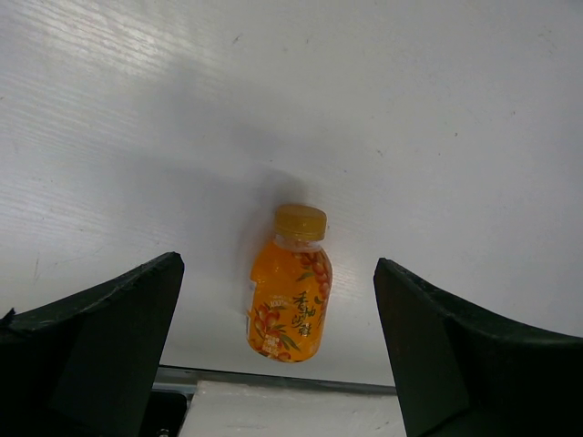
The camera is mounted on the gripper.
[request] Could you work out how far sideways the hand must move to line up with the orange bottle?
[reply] Right 5 mm
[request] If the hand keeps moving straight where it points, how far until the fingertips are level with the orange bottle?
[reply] Approximately 43 mm
